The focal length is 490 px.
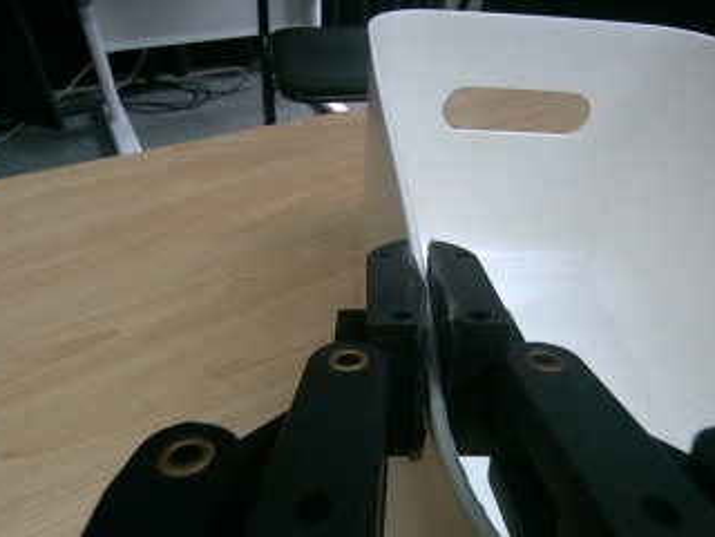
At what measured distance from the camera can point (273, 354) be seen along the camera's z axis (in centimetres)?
26.0

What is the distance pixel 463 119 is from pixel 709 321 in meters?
0.315

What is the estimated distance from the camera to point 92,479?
20.7cm

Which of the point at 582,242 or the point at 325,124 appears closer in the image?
the point at 582,242

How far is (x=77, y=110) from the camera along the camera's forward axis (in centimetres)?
176.0

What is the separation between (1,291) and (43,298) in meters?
0.027

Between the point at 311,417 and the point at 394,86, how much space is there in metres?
0.226

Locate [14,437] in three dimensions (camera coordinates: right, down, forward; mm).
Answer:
(-154, 76, 220)

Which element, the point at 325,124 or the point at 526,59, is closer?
the point at 526,59

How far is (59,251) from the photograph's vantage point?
31.4cm

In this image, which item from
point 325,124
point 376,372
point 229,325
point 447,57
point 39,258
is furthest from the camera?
point 325,124

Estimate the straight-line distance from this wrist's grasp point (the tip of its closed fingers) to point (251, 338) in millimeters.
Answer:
174

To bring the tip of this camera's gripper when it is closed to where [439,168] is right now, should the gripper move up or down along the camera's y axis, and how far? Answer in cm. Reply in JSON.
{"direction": "up", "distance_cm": 6.6}

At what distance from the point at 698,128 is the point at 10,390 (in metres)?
0.376

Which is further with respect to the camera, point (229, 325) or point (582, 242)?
point (582, 242)

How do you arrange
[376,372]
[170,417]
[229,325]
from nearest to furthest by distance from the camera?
[376,372], [170,417], [229,325]

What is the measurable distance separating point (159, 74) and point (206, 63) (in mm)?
207

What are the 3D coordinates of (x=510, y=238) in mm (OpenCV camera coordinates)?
(101, -20, 315)

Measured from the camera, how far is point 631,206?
0.289 meters

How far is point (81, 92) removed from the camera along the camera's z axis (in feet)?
5.950

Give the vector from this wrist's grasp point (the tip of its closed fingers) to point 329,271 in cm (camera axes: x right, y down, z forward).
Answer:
(-3.1, -0.4, 19.8)

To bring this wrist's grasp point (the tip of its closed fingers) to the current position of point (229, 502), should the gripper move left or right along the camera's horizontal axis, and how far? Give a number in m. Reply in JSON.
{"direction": "left", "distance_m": 0.029}

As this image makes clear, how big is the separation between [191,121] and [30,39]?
0.548m

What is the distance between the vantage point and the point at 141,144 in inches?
63.90

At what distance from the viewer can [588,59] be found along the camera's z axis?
25.3cm

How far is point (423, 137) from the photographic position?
0.899 feet

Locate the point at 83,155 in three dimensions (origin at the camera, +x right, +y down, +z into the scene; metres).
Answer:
(-0.881, -0.363, 1.575)
